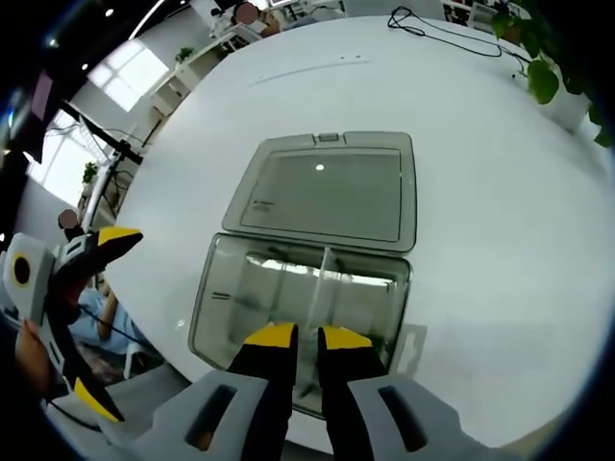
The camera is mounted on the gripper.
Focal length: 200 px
the tray at (231, 288) camera depth: 18.9 centimeters
measured depth of point (381, 175): 16.0 centimeters
greater camera distance (point (306, 200), point (237, 98)): point (237, 98)
point (302, 303) observed depth: 16.8 centimeters
proximity winner point (171, 254) vs point (428, 133): point (428, 133)
distance from the tray at (231, 288) to point (302, 303): 7.5 centimeters
